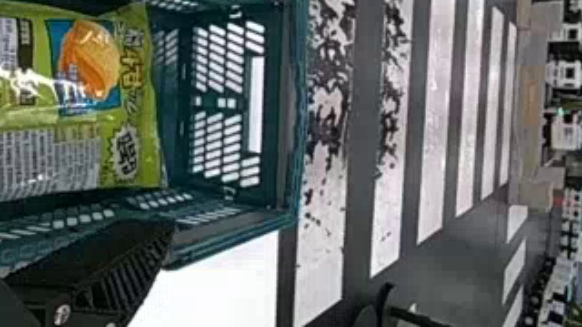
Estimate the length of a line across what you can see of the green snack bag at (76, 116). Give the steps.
True size ≈ 13.5 cm
Opposite edges: (76, 13), (76, 189)
Size in pixels = 189 - 13 = 176 px
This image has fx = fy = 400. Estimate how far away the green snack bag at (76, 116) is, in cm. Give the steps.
Depth = focal length · true size / size in pixels = 400 · 13.5 / 176 = 30.7 cm
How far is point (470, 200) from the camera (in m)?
4.188
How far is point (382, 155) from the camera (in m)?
2.468
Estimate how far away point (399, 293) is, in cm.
280.5
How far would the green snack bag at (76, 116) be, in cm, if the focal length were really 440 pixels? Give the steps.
Depth = focal length · true size / size in pixels = 440 · 13.5 / 176 = 33.8 cm
